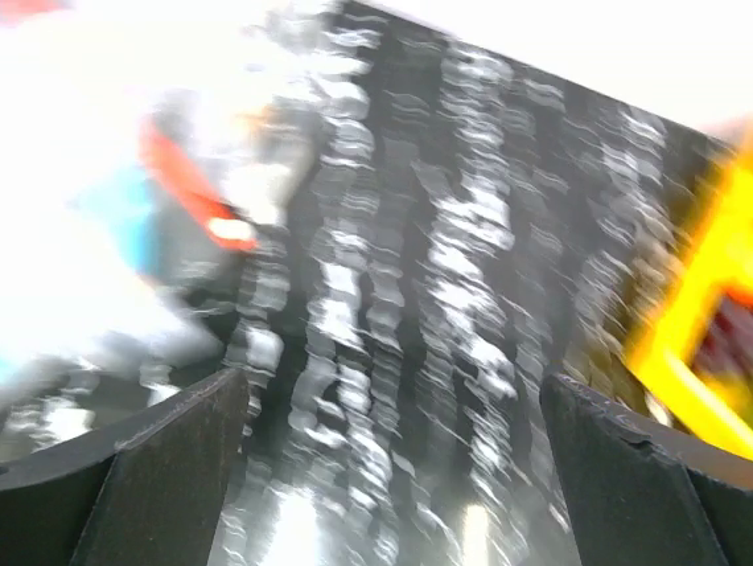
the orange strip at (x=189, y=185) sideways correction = Left by 15.2 centimeters
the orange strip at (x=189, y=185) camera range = 37.0 centimeters
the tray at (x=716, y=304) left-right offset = Right by 28.6 centimeters
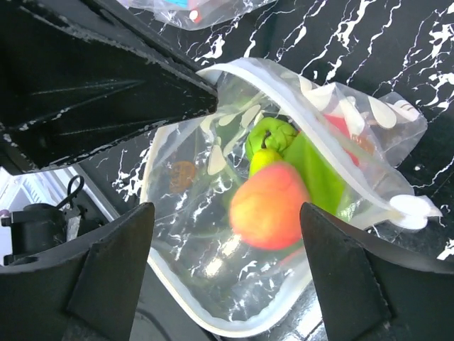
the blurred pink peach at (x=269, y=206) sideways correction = Right by 3.3 centimeters
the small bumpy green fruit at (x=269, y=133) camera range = 28.0 centimeters
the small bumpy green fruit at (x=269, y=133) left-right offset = Right by 4.3 centimeters
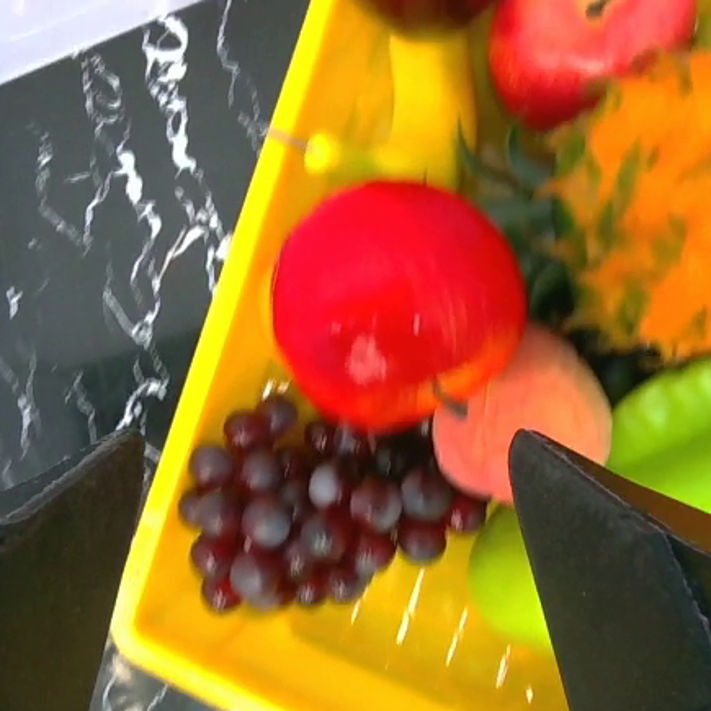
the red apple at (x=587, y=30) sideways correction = Right by 9.8 centimeters
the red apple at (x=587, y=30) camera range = 23.7 centimeters
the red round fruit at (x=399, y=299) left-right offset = Right by 2.0 centimeters
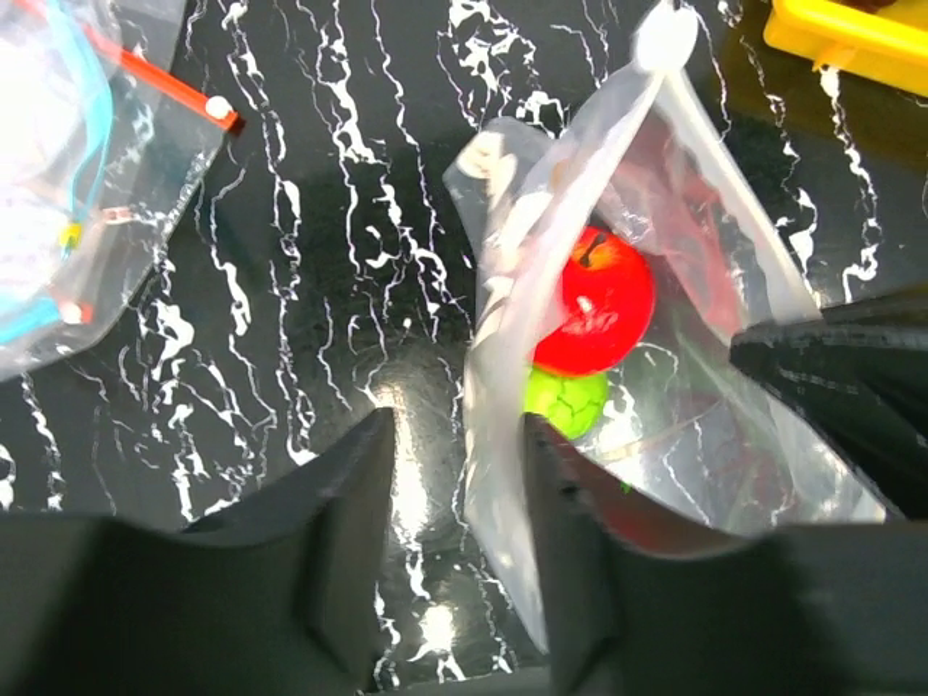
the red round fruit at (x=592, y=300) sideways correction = Right by 6.5 centimeters
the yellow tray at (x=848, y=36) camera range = 30.9 centimeters
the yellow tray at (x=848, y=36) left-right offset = Right by 21.2 centimeters
